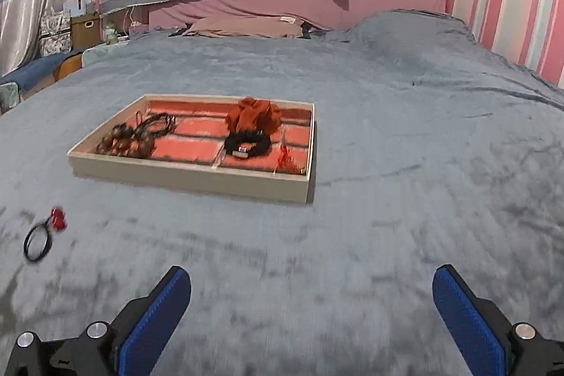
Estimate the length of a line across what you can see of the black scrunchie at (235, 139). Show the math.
Physical size ≈ 6.7 cm
Opposite edges: (223, 144), (270, 144)
Size in pixels = 270 − 223 = 47 px
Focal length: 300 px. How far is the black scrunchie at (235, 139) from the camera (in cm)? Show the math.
Distance = focal length × physical size / size in pixels = 300 × 6.7 / 47 = 42.8 cm
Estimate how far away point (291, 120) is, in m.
0.509
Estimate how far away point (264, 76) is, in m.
0.738
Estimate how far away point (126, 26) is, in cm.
158.9
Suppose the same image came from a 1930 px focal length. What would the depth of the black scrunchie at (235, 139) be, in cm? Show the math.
Distance = focal length × physical size / size in pixels = 1930 × 6.7 / 47 = 275.1 cm
